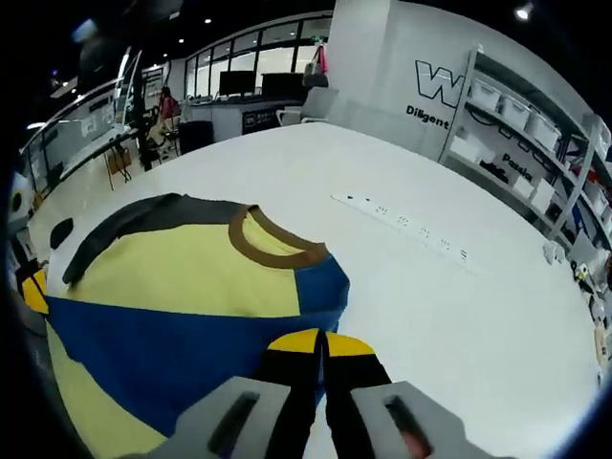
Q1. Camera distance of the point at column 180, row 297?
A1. 167 millimetres

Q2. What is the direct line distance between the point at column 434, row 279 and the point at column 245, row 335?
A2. 234 millimetres

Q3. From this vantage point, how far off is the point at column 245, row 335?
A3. 150 millimetres

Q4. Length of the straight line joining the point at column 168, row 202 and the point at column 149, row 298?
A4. 194 millimetres

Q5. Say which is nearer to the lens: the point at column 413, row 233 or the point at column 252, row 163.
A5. the point at column 413, row 233

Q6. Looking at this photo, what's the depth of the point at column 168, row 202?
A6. 278 millimetres

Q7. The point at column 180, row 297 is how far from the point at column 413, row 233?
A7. 332 millimetres

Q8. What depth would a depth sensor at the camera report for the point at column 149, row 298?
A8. 155 millimetres

